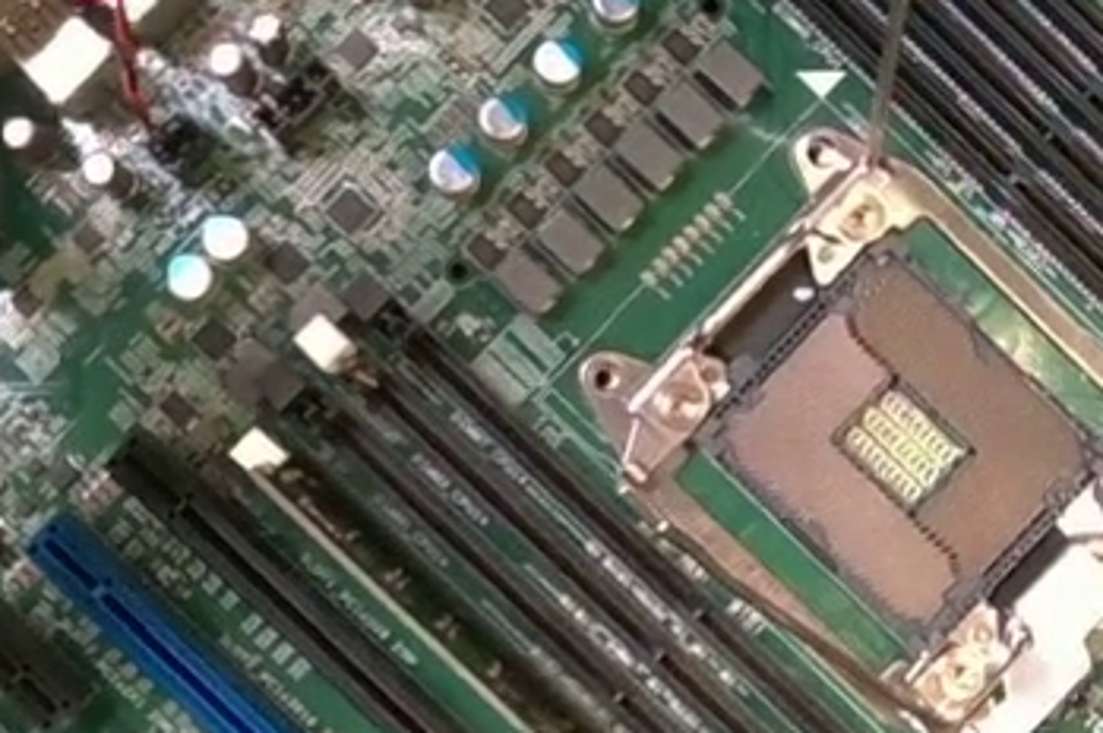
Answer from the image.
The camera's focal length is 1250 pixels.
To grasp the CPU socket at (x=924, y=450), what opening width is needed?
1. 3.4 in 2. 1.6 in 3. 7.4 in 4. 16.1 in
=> 1
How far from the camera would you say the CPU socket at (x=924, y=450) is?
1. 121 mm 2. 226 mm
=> 2
